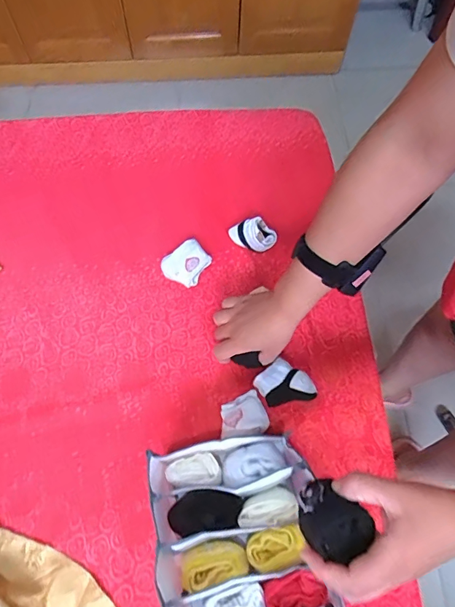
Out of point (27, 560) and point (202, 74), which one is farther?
point (202, 74)

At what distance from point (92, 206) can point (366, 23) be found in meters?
1.719

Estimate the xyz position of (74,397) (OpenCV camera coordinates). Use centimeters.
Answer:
(-23.5, 14.3, 60.9)

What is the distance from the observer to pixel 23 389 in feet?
2.010

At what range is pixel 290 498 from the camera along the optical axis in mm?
505

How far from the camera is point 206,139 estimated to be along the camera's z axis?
835 millimetres

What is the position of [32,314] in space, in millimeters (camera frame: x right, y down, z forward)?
(-332, 18, 667)

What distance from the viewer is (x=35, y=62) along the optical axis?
155.5 centimetres

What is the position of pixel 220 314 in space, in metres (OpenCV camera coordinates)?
(-0.012, 0.014, 0.578)

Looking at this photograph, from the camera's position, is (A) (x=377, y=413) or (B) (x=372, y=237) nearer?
(B) (x=372, y=237)

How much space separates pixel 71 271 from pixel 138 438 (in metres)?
0.314

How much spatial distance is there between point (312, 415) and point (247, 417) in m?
0.100

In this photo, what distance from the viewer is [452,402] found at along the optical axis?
1.101m

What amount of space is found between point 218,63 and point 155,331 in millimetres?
1381

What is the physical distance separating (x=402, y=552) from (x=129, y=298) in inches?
19.78

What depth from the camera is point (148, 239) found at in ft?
2.409

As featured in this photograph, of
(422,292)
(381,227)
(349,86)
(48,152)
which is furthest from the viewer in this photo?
(349,86)

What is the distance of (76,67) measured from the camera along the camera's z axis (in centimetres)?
158.5

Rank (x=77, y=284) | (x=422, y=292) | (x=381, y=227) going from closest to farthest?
(x=381, y=227) < (x=77, y=284) < (x=422, y=292)

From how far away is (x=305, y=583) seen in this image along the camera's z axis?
0.468 meters

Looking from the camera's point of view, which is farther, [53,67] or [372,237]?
[53,67]

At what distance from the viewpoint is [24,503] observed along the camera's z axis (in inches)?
21.49

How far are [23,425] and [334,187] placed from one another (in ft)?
1.761
